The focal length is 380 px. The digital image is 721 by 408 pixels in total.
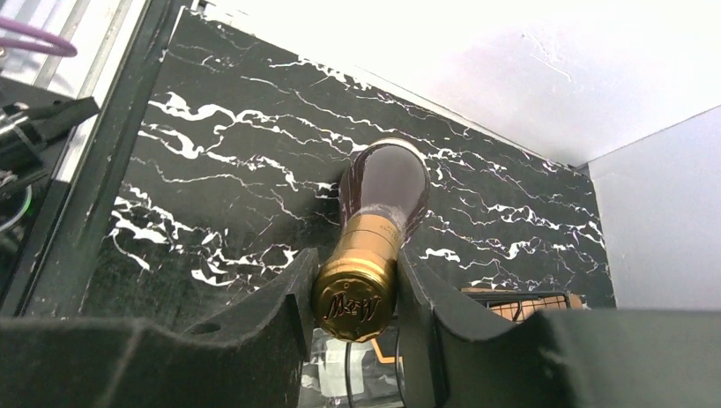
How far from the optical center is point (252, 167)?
38.0 centimetres

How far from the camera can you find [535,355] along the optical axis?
32 millimetres

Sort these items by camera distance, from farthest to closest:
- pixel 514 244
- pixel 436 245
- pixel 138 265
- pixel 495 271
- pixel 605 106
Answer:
pixel 605 106 > pixel 514 244 > pixel 495 271 > pixel 436 245 > pixel 138 265

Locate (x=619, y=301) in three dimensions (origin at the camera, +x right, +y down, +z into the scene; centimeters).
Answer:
(41.9, 15.8, 61.0)

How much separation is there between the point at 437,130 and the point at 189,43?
1.054ft

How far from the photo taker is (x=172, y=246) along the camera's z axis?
322mm

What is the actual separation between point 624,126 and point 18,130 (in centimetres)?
74.5

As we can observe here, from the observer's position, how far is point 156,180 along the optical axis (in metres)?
0.333

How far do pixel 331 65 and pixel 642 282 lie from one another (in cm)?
57.2

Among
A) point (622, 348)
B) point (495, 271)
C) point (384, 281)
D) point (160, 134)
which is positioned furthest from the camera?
point (495, 271)

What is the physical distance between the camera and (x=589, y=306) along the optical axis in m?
0.570

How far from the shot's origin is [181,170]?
34.5cm

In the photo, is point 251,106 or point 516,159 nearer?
point 251,106

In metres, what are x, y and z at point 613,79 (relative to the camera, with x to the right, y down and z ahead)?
(0.353, -0.173, 0.527)

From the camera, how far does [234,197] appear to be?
14.21 inches

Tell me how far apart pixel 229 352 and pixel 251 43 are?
17.86 inches

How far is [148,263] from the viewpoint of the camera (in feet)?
1.015

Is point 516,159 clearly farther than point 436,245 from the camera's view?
Yes

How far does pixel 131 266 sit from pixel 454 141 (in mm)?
417

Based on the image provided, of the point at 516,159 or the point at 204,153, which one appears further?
the point at 516,159

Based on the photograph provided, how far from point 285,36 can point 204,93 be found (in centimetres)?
13.5

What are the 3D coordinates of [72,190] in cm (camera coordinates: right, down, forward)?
(-23.3, -1.1, 30.8)

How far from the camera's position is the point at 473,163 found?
545 mm
